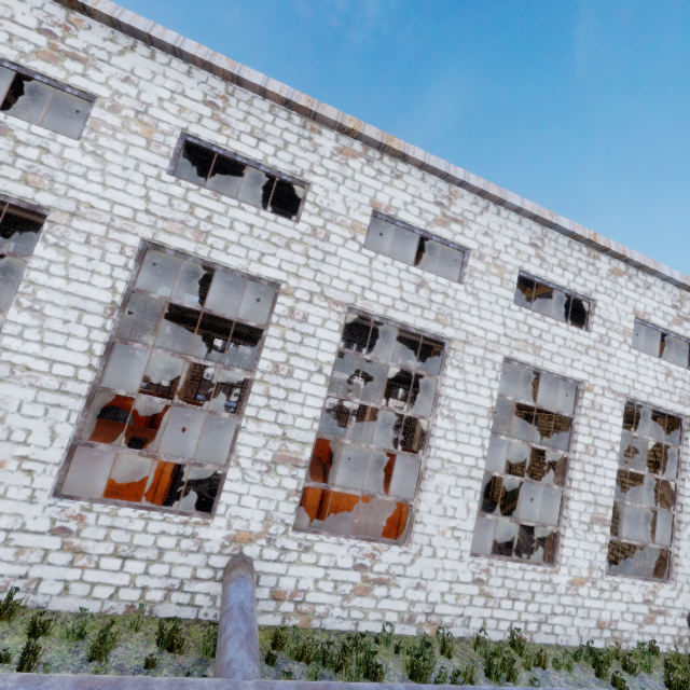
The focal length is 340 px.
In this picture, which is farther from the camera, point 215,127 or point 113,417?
point 113,417

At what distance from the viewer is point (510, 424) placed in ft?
82.3

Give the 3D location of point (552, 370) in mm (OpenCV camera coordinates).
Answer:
(5818, 710, 9672)

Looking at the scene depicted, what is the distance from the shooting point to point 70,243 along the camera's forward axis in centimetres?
662

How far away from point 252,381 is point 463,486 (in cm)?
574

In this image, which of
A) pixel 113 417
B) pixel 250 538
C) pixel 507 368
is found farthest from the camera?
pixel 113 417

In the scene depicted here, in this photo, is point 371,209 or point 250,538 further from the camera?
point 371,209

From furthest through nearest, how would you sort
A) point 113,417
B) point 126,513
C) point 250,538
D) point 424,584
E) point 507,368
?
1. point 113,417
2. point 507,368
3. point 424,584
4. point 250,538
5. point 126,513

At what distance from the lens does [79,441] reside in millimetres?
6512

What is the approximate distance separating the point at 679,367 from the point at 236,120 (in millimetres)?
14848

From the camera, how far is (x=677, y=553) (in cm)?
1050

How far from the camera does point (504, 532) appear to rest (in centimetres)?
1242

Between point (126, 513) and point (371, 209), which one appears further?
point (371, 209)

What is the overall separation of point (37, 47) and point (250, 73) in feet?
13.2

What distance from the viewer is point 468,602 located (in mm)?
8344

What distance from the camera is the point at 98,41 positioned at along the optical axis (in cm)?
706

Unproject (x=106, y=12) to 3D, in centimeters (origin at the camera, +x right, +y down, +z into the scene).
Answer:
(-476, -663, 688)

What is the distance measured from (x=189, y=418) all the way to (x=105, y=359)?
13.9 metres

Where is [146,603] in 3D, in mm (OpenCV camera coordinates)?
(-3732, 4844, 6473)

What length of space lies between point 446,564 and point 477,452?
2.74 meters

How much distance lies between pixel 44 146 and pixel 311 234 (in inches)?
209

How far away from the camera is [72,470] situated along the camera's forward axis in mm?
8688

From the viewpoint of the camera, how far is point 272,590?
23.4 ft
